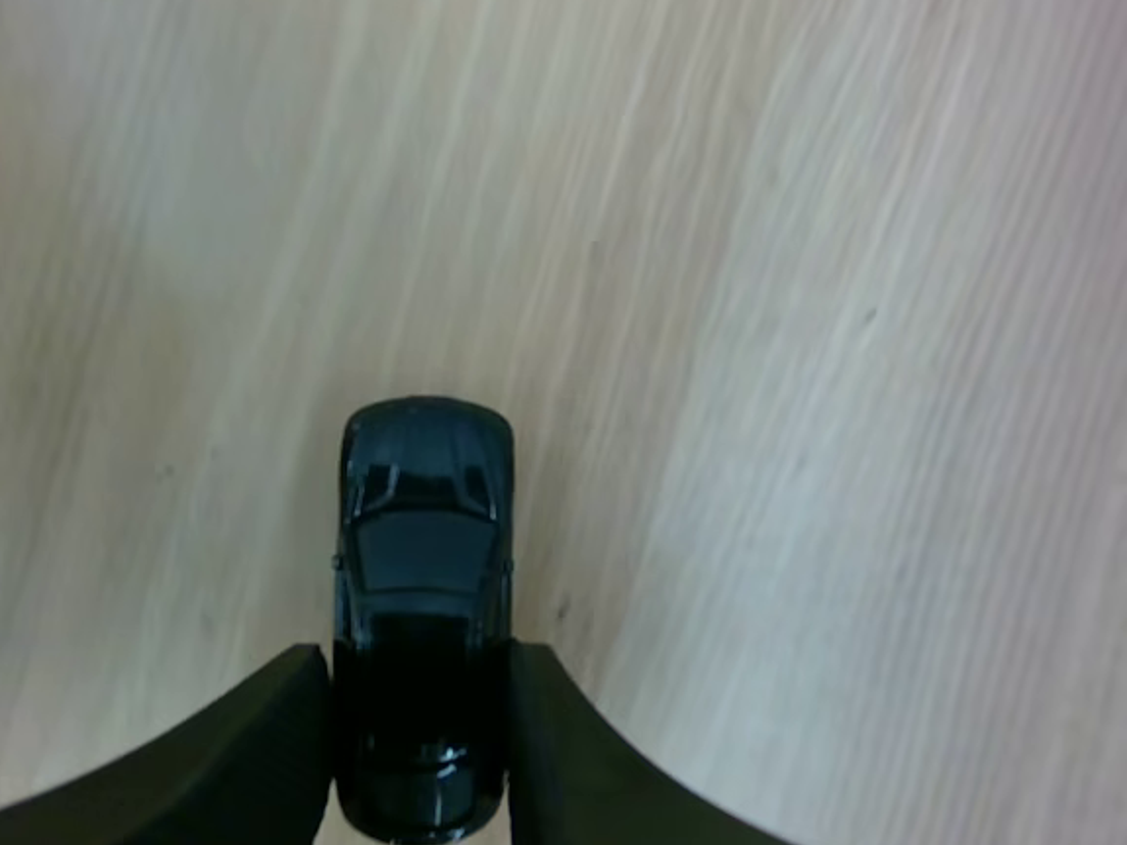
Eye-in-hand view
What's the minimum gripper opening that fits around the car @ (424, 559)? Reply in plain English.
The width of the car @ (424, 559) is 26 millimeters.
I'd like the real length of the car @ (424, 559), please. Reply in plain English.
The longest side of the car @ (424, 559) is approximately 66 millimeters.
